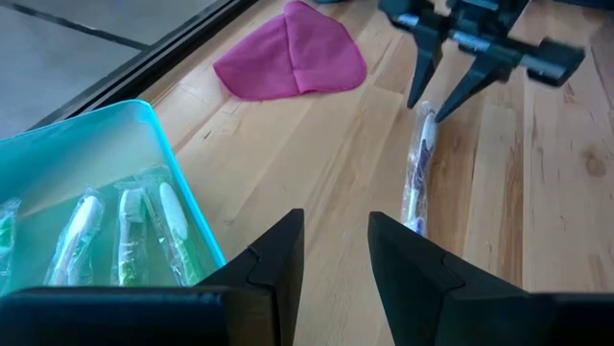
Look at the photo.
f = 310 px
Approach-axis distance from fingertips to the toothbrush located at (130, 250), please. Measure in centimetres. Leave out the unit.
9.7
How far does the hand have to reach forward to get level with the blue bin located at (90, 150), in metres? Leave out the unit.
0.150
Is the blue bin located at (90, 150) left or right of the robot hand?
left
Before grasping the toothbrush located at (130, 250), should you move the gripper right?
Nope
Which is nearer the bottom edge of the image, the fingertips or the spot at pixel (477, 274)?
The spot at pixel (477, 274)
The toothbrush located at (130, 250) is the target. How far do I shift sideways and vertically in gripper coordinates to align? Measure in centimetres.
left 14.1 / down 7.4
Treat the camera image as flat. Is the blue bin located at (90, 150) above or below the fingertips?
Above
